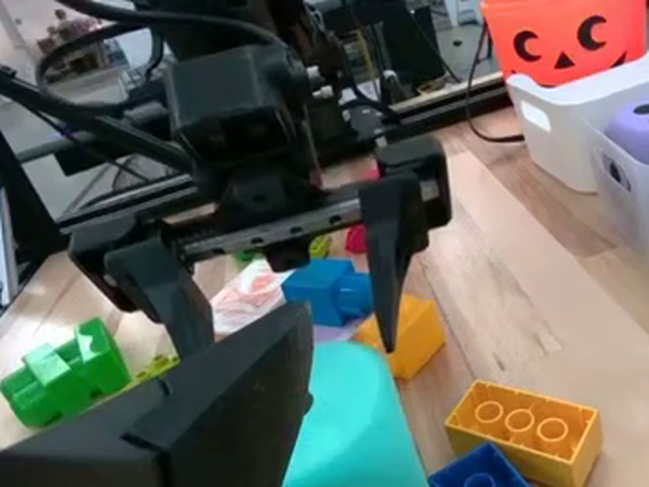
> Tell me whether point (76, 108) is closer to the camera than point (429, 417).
No.
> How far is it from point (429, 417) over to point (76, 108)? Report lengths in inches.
22 in.
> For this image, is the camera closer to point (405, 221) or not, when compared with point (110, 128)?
Yes.
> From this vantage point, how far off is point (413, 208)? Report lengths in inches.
11 in.
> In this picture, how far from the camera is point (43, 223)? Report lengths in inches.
29 in.
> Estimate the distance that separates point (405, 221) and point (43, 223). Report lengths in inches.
23 in.
